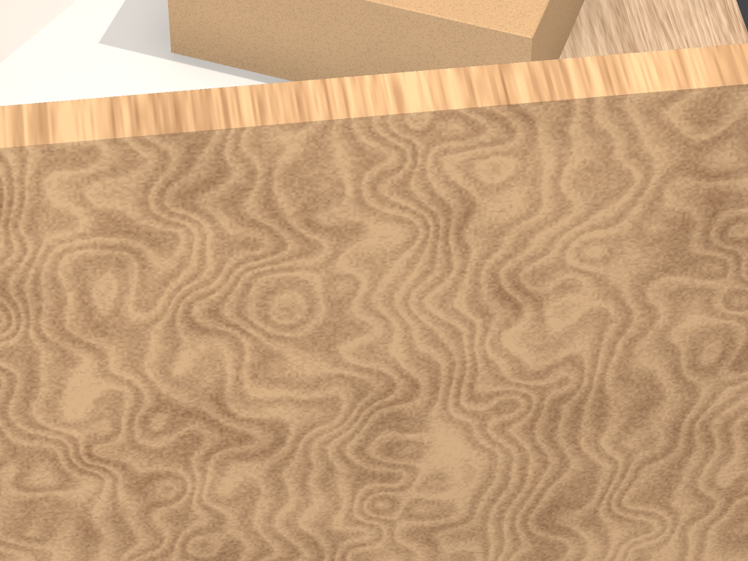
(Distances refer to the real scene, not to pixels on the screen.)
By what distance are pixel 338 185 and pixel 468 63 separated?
63.9 cm

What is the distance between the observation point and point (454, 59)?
1490mm

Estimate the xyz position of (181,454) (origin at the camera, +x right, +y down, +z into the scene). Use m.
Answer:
(-0.071, 0.065, 0.950)

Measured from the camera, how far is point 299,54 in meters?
1.528

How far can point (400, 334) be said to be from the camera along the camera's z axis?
91.8 cm

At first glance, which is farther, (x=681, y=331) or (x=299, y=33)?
(x=299, y=33)

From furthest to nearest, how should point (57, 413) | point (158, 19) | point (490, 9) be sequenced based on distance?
point (158, 19) > point (490, 9) > point (57, 413)

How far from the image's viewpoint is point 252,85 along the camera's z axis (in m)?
0.848

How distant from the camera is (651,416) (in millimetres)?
972

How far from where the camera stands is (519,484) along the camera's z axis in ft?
3.251

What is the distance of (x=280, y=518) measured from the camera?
3.236 feet

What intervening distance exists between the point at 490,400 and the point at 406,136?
0.469 feet

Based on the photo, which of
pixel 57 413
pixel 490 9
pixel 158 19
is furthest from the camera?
pixel 158 19

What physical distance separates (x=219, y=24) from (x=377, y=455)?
615 millimetres

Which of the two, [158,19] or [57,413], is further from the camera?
[158,19]

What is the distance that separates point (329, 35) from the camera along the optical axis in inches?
59.43

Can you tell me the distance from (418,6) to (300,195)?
2.071 feet

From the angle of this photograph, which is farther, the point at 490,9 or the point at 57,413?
the point at 490,9

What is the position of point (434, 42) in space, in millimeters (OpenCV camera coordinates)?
(35, -138, 1486)

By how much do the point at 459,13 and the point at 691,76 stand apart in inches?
24.69

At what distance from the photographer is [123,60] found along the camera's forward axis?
5.115 feet

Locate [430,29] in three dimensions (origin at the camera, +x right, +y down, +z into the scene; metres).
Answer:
(0.033, -0.145, 1.480)

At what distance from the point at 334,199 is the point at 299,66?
26.75 inches
